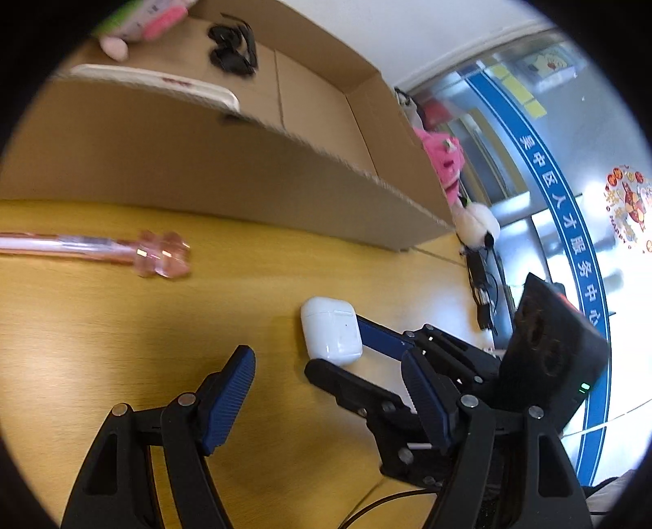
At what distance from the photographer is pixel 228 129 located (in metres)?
0.067

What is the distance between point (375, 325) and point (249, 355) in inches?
3.73

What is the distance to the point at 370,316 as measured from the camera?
0.730ft

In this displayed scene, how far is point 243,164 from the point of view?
89 mm

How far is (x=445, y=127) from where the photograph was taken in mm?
785

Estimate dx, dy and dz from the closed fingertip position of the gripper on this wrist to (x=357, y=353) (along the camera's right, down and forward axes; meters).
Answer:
(0.019, 0.010, 0.019)

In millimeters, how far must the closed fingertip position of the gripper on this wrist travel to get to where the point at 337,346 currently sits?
9

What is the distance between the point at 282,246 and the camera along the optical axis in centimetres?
17.2

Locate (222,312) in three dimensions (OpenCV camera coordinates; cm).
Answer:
(-5.7, 1.7, 12.8)

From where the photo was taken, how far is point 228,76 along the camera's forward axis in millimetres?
172

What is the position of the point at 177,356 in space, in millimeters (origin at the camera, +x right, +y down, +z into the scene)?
(-73, 36, 102)

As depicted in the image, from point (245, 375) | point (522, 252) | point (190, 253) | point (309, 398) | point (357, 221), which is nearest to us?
point (245, 375)

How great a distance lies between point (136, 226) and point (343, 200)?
11.8cm

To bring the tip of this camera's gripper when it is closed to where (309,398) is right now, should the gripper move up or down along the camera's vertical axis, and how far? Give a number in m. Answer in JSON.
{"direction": "down", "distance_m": 0.041}

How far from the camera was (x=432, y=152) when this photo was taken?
493 mm

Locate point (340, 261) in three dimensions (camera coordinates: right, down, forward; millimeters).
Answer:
(11, -17, 214)

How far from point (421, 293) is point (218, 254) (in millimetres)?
272

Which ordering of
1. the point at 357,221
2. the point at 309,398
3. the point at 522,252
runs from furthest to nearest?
1. the point at 522,252
2. the point at 357,221
3. the point at 309,398

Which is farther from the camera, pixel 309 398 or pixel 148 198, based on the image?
pixel 309 398

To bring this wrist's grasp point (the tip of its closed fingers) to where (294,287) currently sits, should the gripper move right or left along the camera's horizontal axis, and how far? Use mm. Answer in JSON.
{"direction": "left", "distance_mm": 22}

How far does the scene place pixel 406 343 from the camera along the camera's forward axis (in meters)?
0.163

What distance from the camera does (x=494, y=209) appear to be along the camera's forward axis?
2.266 feet

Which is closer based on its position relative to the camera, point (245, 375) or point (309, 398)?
point (245, 375)

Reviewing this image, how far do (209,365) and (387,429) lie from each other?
0.094 meters

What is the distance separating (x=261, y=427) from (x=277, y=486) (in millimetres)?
42

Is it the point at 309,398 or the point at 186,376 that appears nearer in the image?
the point at 186,376

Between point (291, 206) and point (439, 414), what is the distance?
0.126 metres
